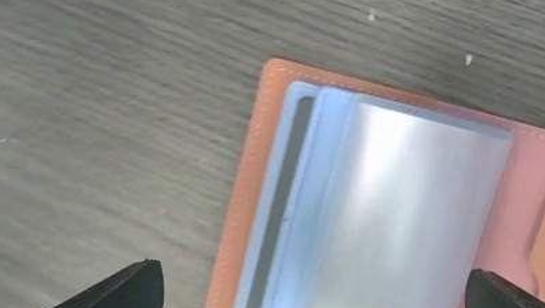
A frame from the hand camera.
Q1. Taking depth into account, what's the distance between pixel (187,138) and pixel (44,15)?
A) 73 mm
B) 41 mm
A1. A

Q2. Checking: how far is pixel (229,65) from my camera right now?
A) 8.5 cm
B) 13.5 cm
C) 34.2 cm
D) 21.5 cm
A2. D

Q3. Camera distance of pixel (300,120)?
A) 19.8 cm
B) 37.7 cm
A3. A

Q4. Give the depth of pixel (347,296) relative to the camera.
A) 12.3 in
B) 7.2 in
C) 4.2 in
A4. B

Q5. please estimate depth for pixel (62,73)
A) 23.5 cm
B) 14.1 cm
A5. A

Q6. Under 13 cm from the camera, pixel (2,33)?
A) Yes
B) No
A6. B

